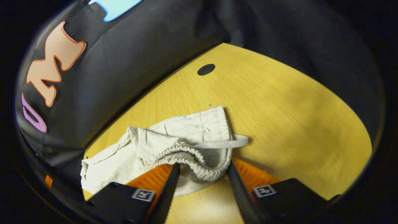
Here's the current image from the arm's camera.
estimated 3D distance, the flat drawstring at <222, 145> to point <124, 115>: 40.3 centimetres
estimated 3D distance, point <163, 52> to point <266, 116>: 32.8 centimetres
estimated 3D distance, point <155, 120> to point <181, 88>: 11.6 centimetres
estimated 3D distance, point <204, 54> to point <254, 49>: 18.4 centimetres
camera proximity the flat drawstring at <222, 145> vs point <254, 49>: the flat drawstring at <222, 145>
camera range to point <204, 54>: 36.9 centimetres
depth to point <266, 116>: 17.1 centimetres
